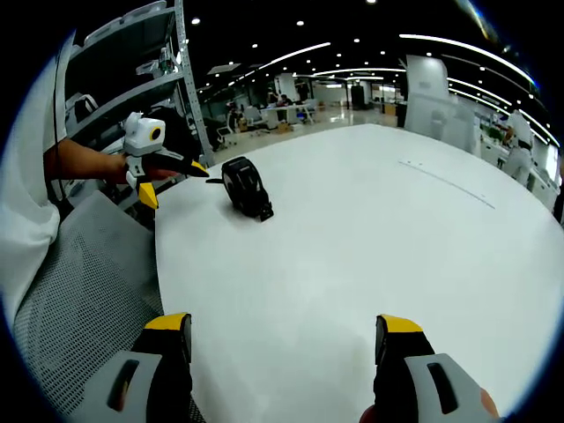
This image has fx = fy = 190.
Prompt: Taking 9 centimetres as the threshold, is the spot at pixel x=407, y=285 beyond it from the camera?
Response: yes

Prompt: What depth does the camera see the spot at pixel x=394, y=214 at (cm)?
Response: about 25.1 centimetres

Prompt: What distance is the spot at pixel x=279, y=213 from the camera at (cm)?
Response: about 30.5 centimetres

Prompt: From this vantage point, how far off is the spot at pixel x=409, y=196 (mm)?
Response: about 281 millimetres

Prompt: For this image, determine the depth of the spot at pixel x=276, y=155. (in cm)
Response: about 57.5 centimetres

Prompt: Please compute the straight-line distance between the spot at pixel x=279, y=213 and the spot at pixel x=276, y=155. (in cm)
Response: about 33.8 centimetres

